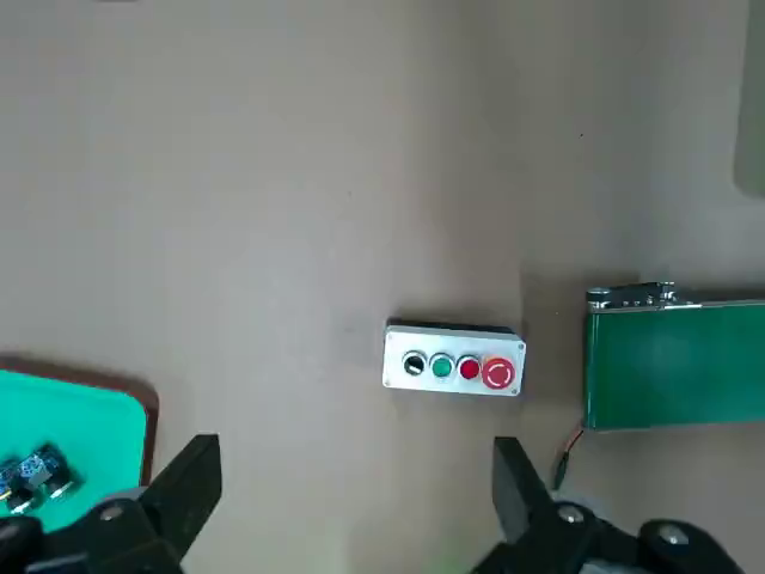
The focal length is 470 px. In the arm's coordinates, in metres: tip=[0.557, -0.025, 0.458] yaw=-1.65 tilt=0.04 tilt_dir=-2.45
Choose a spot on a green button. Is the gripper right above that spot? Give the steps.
Green button: at (442, 365)
Where the gripper would land: (373, 277)
Gap right in the image ≈ 0.082 m
Gap up in the image ≈ -0.097 m
Image right, in the arm's axes = (cos(yaw), sin(yaw)) = (cos(-1.65), sin(-1.65)) = (-0.079, -0.997)
Image up, in the arm's axes = (-sin(yaw), cos(yaw)) = (0.997, -0.079)
Move = gap right × image right + gap up × image up = 0.082 × (-0.079, -0.997) + (-0.097) × (0.997, -0.079) = (-0.103, -0.074) m
Goal = tip + move = (0.557, -0.025) + (-0.103, -0.074) = (0.454, -0.099) m
Distance to move = √((-0.103)² + (-0.074)²) = 0.127 m
Lined up (within 0.02 m)? 0.127 ≥ 0.02, so no
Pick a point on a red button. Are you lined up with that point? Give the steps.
Red button: at (497, 370)
Where the gripper would land: (373, 277)
Gap right in the image ≈ 0.145 m
Gap up in the image ≈ -0.101 m
Image right, in the arm's axes = (cos(yaw), sin(yaw)) = (cos(-1.65), sin(-1.65)) = (-0.079, -0.997)
Image up, in the arm's axes = (-sin(yaw), cos(yaw)) = (0.997, -0.079)
Move = gap right × image right + gap up × image up = 0.145 × (-0.079, -0.997) + (-0.101) × (0.997, -0.079) = (-0.112, -0.137) m
Goal = tip + move = (0.557, -0.025) + (-0.112, -0.137) = (0.445, -0.162) m
Distance to move = √((-0.112)² + (-0.137)²) = 0.177 m
Lined up (within 0.02 m)? 0.177 ≥ 0.02, so no
